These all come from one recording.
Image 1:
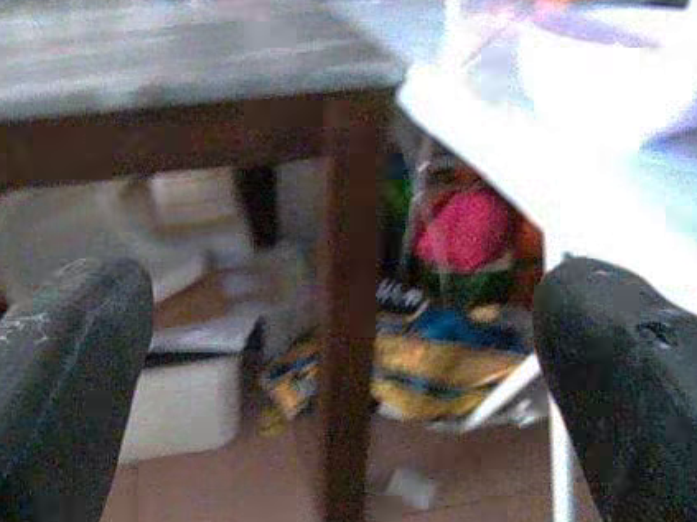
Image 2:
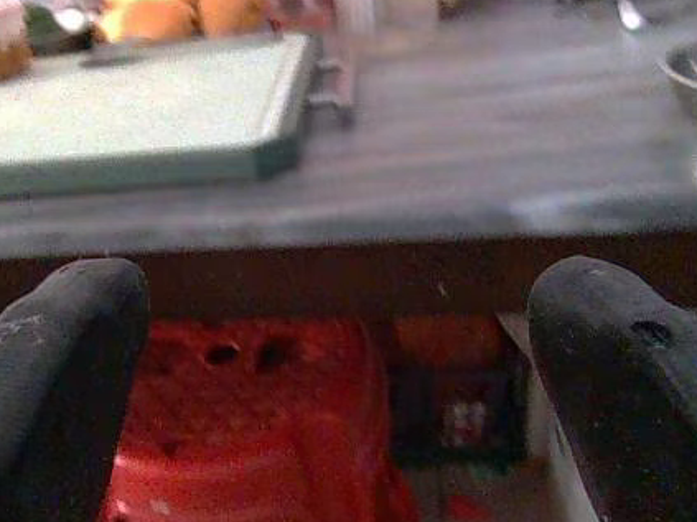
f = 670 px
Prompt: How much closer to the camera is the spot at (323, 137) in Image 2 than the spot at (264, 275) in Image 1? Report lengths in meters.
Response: 0.662 m

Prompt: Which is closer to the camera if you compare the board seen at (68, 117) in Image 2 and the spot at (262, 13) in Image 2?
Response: The board seen at (68, 117) in Image 2

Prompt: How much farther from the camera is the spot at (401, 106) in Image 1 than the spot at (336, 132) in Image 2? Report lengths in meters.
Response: 0.193 m

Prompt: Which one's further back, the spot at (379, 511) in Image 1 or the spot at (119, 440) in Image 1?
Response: The spot at (379, 511) in Image 1

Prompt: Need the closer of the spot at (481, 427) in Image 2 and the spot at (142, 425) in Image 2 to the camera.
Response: The spot at (142, 425) in Image 2

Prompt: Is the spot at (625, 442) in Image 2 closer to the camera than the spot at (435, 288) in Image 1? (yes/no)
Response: Yes

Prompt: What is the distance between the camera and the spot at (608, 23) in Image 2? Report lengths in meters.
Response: About 0.565 m

